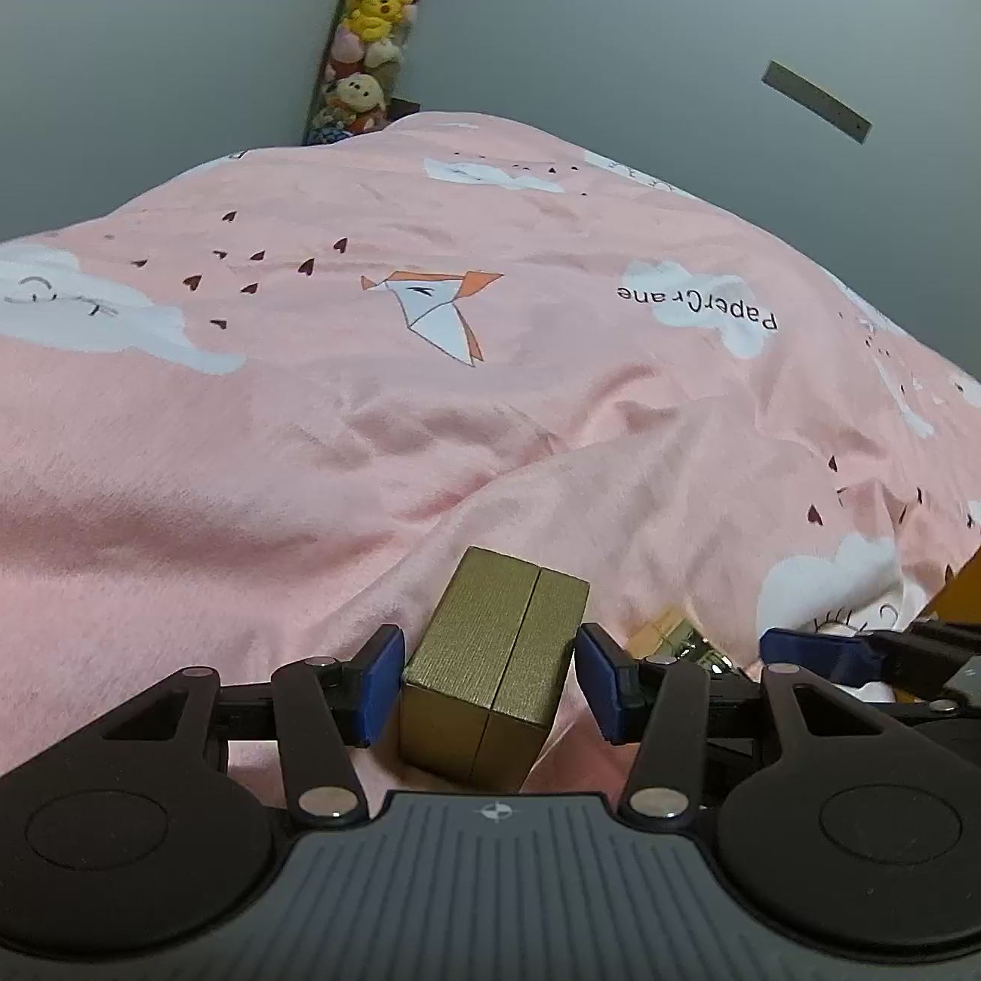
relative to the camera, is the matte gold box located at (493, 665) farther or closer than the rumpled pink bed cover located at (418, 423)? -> Closer
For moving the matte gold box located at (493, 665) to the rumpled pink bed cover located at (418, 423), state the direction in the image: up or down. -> Up
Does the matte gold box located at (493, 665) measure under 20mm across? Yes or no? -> No
